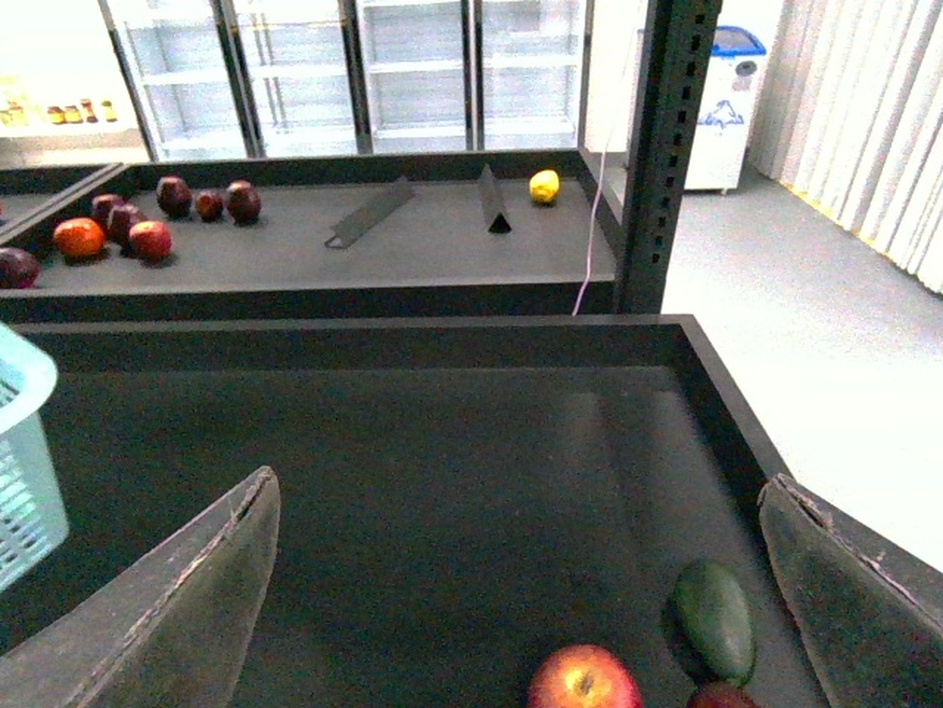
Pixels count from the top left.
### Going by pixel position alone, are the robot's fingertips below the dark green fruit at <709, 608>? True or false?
False.

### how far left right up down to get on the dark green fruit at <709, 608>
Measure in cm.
18.1 cm right, 33.4 cm down.

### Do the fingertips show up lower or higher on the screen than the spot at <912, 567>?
Higher.

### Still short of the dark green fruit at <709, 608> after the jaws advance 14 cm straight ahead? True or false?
True.

